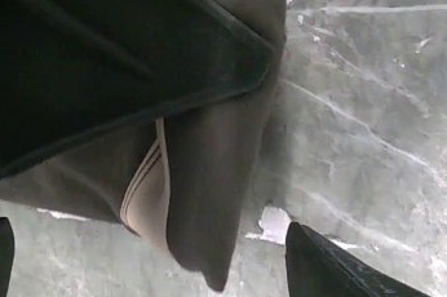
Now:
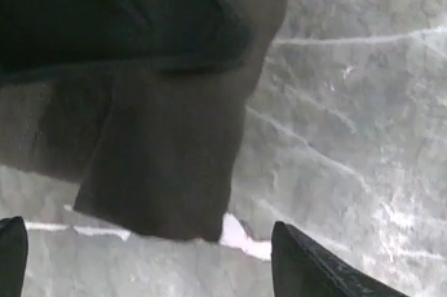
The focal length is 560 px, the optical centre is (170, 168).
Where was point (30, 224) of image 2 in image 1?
[59, 215]
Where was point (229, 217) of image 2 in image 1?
[277, 211]
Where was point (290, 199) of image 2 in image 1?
[347, 192]
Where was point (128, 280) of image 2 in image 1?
[165, 276]
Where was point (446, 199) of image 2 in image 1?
out of view
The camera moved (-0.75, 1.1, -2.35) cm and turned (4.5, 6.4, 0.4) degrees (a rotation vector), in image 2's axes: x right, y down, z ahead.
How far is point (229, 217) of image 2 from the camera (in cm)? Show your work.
Same point in image 1: (277, 211)
Lens distortion: small
Corrected for the turn = (277, 211) rotated by (-4.5, -6.4, -0.4) degrees = (214, 254)
Disparity in y = 254 - 217 = 37 px
Pixels from centre = 254 - 168 = 86 px
Depth = (focal length * move down - pixels from centre * move ahead) / disparity = (560 * 1.1 - 86 * (-2.35)) / 37 = (616 - (-202.1)) / 37 = 818.1 / 37 = 22.1 cm
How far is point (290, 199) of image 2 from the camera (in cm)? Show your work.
Same point in image 1: (347, 192)
Lens distortion: small
Corrected for the turn = (347, 192) rotated by (-4.5, -6.4, -0.4) degrees = (281, 234)
Disparity in y = 234 - 199 = 35 px
Pixels from centre = 234 - 168 = 66 px
Depth = (focal length * move down - pixels from centre * move ahead) / disparity = (560 * 1.1 - 66 * (-2.35)) / 35 = (616 - (-155.1)) / 35 = 771.1 / 35 = 22.0 cm
